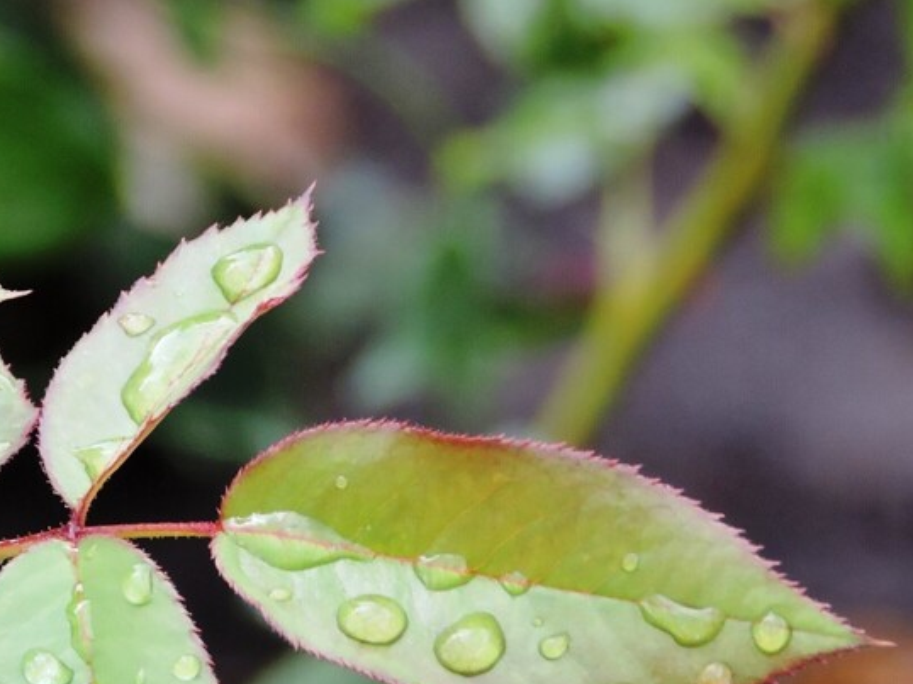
Prompt: depth of the green leaflet located at x=509, y=581
Use m. Leave out the unit.
Response: 0.19

Prompt: Judging from the image, how far is the spot at x=720, y=598 from the spot at x=562, y=596, in m? Leave out the unit.
Response: 0.01

Prompt: Q: distance between the spot at x=39, y=664 and the green leaflet located at x=509, y=581, in m? Leave out the unit.
Response: 0.03

Prompt: how far away is the spot at x=562, y=596 from the camera in this shot
Use m. Leave out the unit.
Response: 0.19

Prompt: From the camera, how far is the spot at x=720, y=598, in m? Leave out the unit.
Response: 0.18

